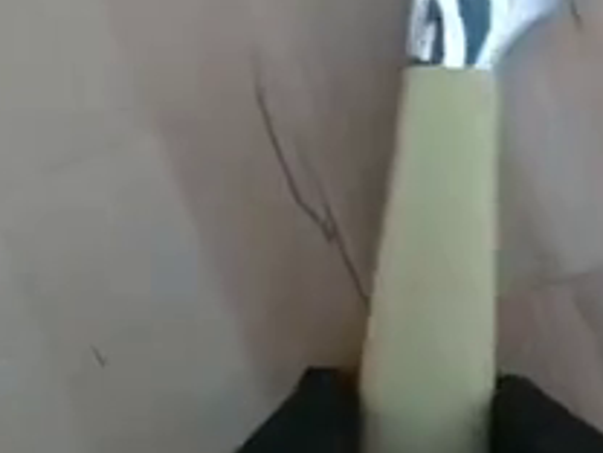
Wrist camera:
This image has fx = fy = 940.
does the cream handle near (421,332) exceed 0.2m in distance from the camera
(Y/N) N.
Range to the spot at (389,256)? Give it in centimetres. Approximately 9.5cm.
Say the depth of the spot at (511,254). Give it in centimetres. Approximately 9.9cm.
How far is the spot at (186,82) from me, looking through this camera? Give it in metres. Approximately 0.098m.
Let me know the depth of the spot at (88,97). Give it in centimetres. Approximately 9.8cm.
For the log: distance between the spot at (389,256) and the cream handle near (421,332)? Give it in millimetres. Approximately 8mm.
